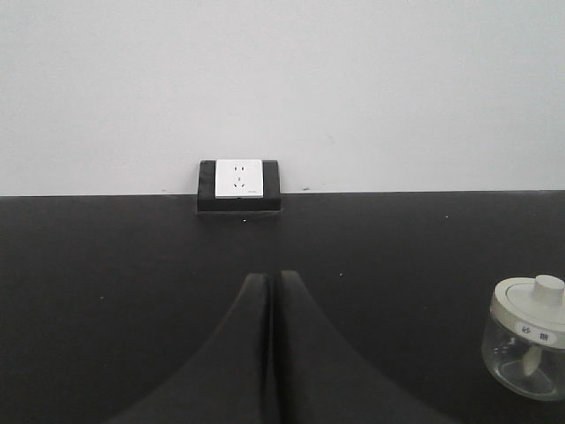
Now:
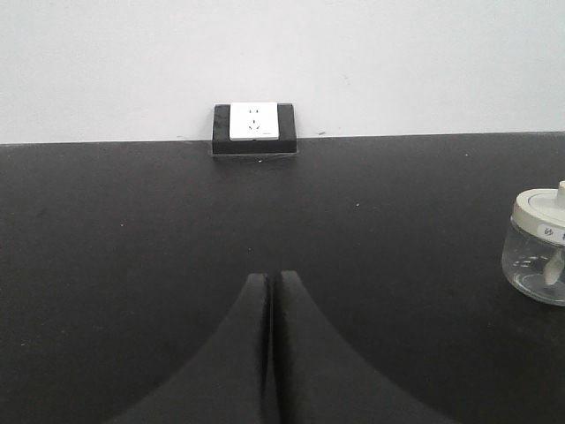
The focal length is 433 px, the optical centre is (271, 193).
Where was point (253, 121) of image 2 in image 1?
[239, 178]
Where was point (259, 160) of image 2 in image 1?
[244, 219]
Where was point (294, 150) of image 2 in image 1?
[278, 208]
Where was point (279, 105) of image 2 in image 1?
[264, 162]
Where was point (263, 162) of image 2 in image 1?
[248, 222]
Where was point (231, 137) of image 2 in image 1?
[216, 195]
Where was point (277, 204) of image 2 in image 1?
[260, 272]
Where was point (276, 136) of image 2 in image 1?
[261, 194]
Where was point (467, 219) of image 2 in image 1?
[448, 293]
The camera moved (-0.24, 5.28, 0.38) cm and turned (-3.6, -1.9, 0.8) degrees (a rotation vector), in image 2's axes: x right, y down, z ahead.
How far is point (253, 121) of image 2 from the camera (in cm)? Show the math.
Match in image 1: (239, 178)
Lens distortion: small
Without the rotation = (239, 178) rotated by (3.6, 1.9, -0.8) degrees = (253, 151)
Disparity in y = 151 - 121 = 30 px
Pixels from centre = 151 - 193 = -42 px
Depth = (focal length × move down - pixels from centre × move ahead) / disparity = (433 × 5.28 - (-42) × 0.38) / 30 = (2286.24 - (-15.96)) / 30 = 2302.2 / 30 = 76.7 cm
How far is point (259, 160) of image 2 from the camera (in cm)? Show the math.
Match in image 1: (244, 219)
Lens distortion: small
Without the rotation = (244, 219) rotated by (3.6, 1.9, -0.8) degrees = (259, 192)
Disparity in y = 192 - 160 = 32 px
Pixels from centre = 192 - 193 = -1 px
Depth = (focal length × move down - pixels from centre × move ahead) / disparity = (433 × 5.28 - (-1) × 0.38) / 32 = (2286.24 - (-0.38)) / 32 = 2286.62 / 32 = 71.5 cm
